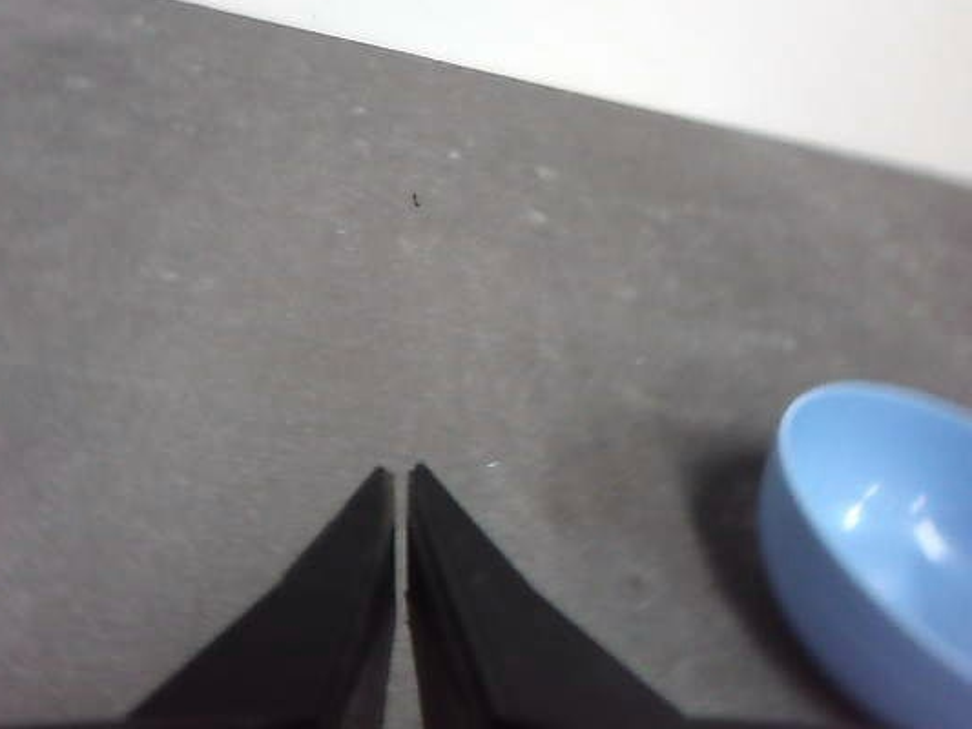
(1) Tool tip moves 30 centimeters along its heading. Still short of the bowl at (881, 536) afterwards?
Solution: no
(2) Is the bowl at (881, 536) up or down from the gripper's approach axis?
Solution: down
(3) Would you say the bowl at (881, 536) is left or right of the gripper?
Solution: right
